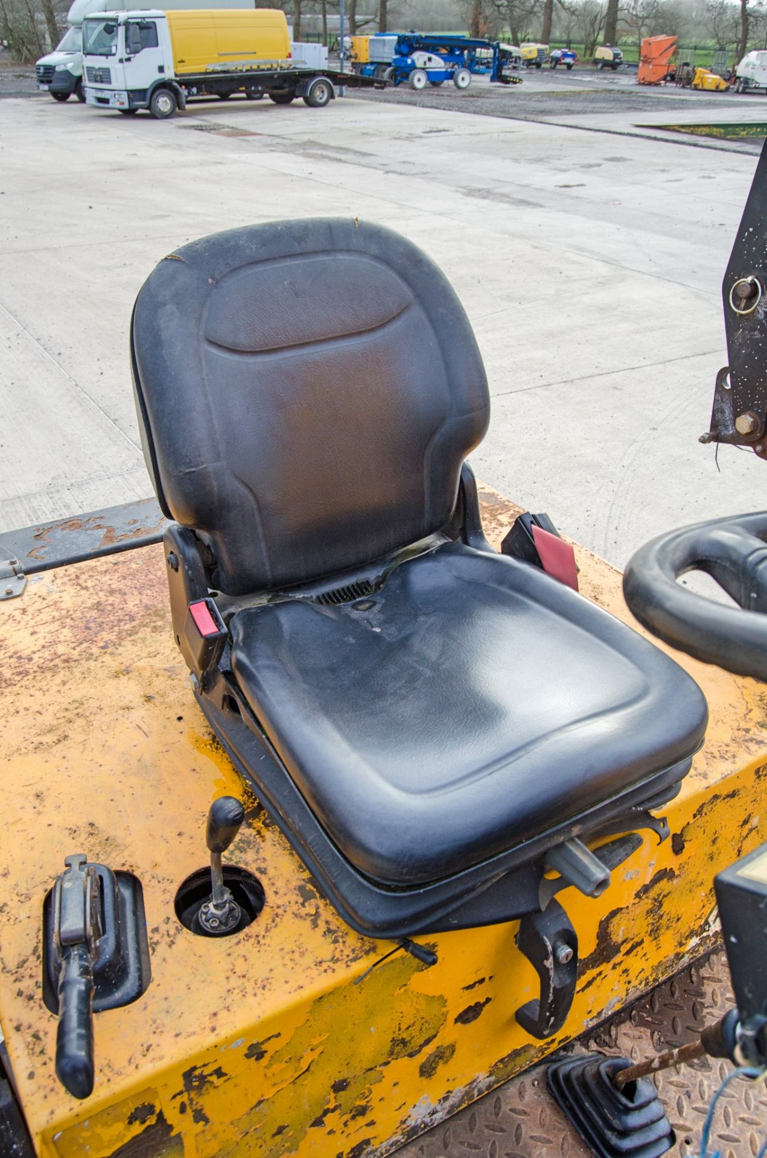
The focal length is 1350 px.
**Question:** how long is the black handbrake grip
A) 4 centimeters B) 3 centimeters C) 8 centimeters D) 13 centimeters
**Answer:** D) 13 centimeters

**Question:** Give me the depth of the seat cushion.
A) 142 centimeters B) 36 centimeters C) 71 centimeters
**Answer:** A) 142 centimeters

**Question:** Measured side to side, is the black handbrake grip larger than 7 centimeters?
A) Yes B) No
**Answer:** B) No

**Question:** Longest visible extent of the seat cushion?
A) 29 centimeters B) 18 centimeters C) 77 centimeters D) 48 centimeters
**Answer:** D) 48 centimeters

**Question:** Tell me the distance from the camera to the black handbrake grip.
A) 231 centimeters B) 119 centimeters C) 450 centimeters
**Answer:** B) 119 centimeters

